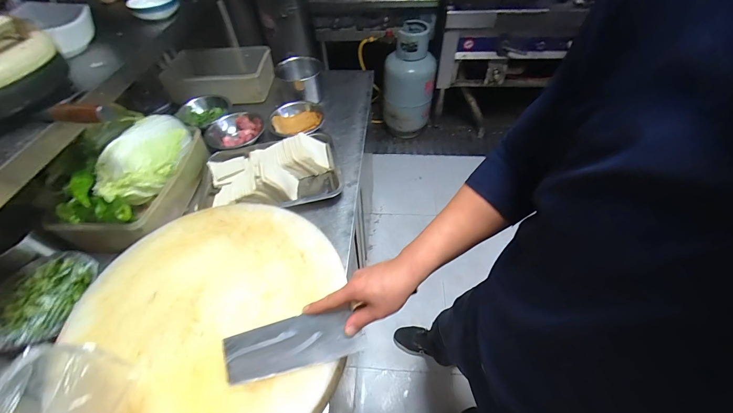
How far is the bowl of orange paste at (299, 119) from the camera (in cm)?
93.1
